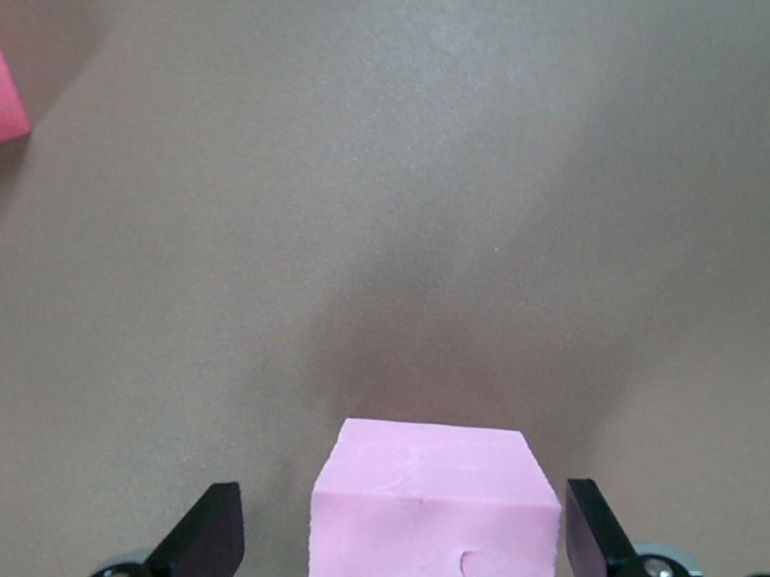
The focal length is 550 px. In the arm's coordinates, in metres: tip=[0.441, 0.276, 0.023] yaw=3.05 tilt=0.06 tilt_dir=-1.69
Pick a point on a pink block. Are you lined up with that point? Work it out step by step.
Pink block: pixel (434, 529)
Going straight down, the gripper lands at: (403, 489)
Offset right in the image ≈ 0.009 m
Offset up in the image ≈ 0.004 m
Image right, in the arm's axes = (cos(yaw), sin(yaw)) = (cos(3.05), sin(3.05)) = (-0.996, 0.091)
Image up, in the arm's axes = (-sin(yaw), cos(yaw)) = (-0.091, -0.996)
Move = offset right · image right + offset up · image up = 0.009 · (-0.996, 0.091) + 0.004 · (-0.091, -0.996) = (-0.009, -0.003) m
Goal = tip + move = (0.441, 0.276) + (-0.009, -0.003) = (0.432, 0.273) m
Distance to move = √((-0.009)² + (-0.003)²) = 0.009 m
Lined up (within 0.02 m)? 0.009 < 0.02, so yes
